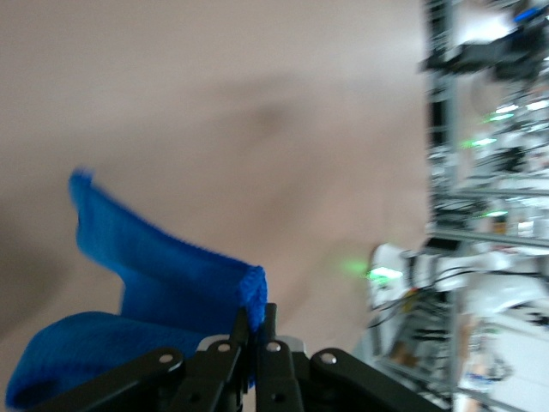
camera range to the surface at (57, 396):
0.091 meters.
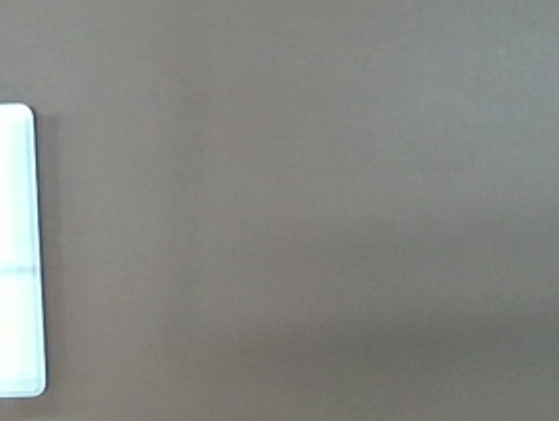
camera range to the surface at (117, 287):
0.623 meters.
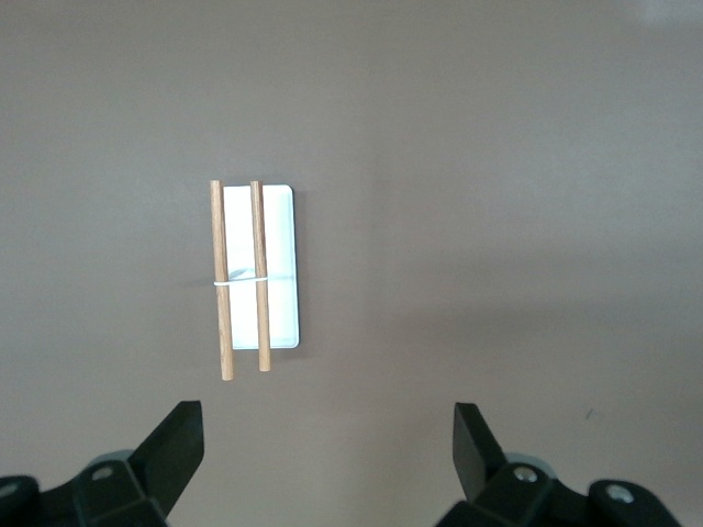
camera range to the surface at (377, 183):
0.623 meters.
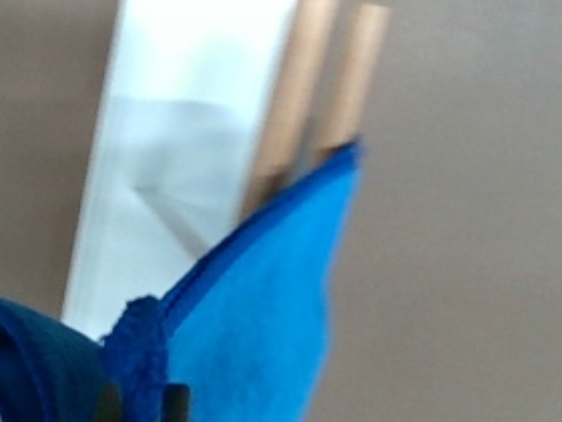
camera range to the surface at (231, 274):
0.251 meters.
